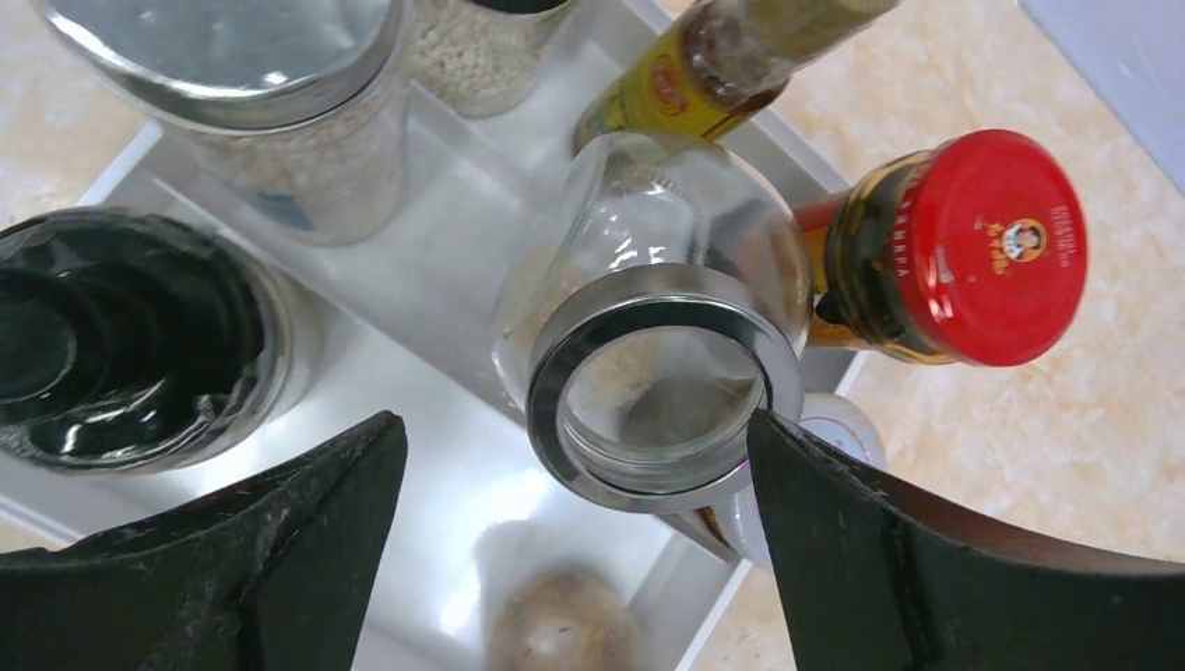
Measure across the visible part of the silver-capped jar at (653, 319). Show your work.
Actual size ≈ 10.2 cm
Opposite edges: (632, 511), (674, 134)
Size in the image = sqrt((674 - 632)^2 + (511 - 134)^2) = 379 px
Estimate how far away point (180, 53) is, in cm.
9.3
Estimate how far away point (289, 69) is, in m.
0.098
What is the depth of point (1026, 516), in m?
0.359
